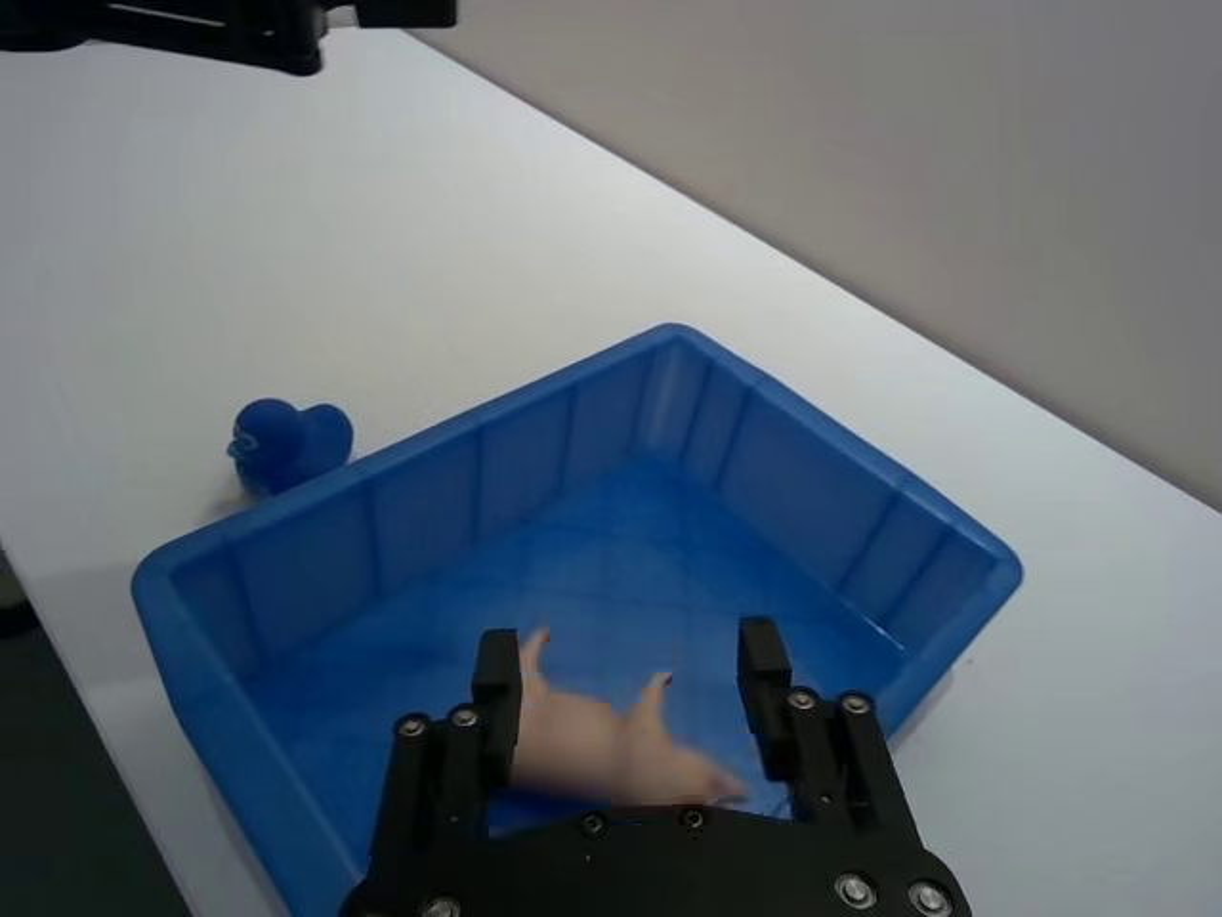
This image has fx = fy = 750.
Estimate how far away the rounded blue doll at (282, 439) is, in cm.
30.6
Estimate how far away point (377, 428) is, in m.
0.373
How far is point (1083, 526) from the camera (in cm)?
39.7
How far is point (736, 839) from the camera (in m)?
0.109
